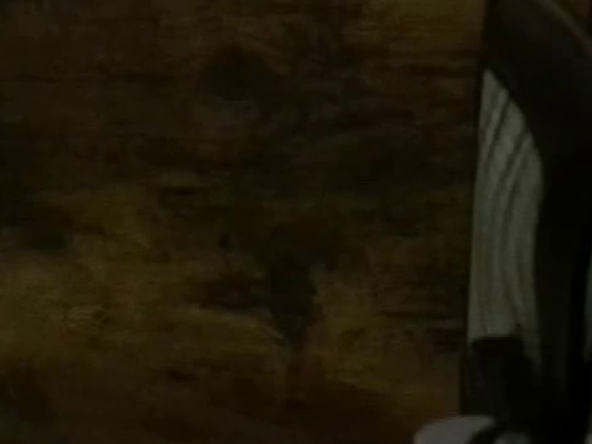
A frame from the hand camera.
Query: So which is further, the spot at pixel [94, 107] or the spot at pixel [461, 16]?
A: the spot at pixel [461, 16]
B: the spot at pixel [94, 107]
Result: B
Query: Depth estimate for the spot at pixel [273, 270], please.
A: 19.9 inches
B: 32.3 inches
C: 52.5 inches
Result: A
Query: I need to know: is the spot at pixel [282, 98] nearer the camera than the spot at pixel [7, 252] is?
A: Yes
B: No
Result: A
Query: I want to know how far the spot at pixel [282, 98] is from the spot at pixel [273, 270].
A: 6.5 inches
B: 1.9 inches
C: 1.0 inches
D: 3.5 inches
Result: D
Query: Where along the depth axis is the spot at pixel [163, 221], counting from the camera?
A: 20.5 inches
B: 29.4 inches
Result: A
